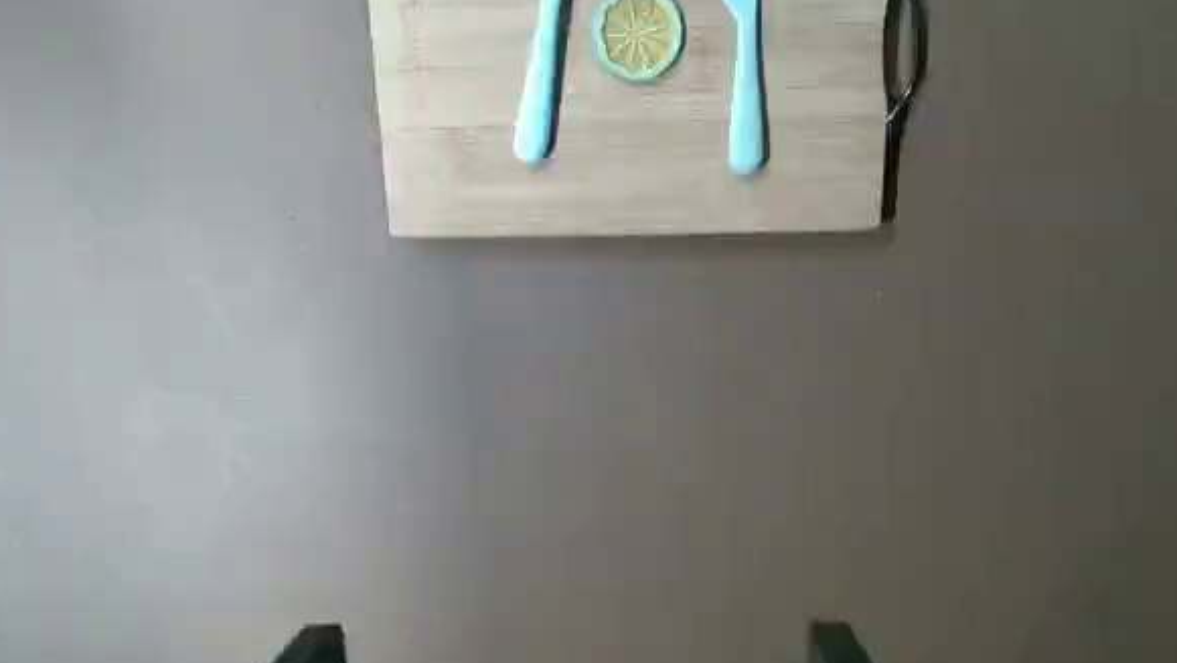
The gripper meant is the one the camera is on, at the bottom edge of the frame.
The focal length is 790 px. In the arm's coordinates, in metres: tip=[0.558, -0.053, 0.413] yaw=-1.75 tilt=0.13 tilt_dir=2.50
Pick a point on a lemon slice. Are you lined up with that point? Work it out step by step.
Lemon slice: at (639, 19)
Going straight down, the gripper lands at: (650, 299)
Offset right in the picture ≈ -0.005 m
Offset up in the picture ≈ 0.181 m
Picture right, in the arm's axes = (cos(yaw), sin(yaw)) = (cos(-1.75), sin(-1.75)) = (-0.178, -0.984)
Picture up, in the arm's axes = (-sin(yaw), cos(yaw)) = (0.984, -0.178)
Move = offset right * picture right + offset up * picture up = -0.005 * (-0.178, -0.984) + 0.181 * (0.984, -0.178) = (0.179, -0.027) m
New position = tip + move = (0.558, -0.053) + (0.179, -0.027) = (0.737, -0.080) m
Length of the move = sqrt(0.179^2 + (-0.027)^2) = 0.181 m
Lined up (within 0.02 m)? 0.181 >= 0.02, so no
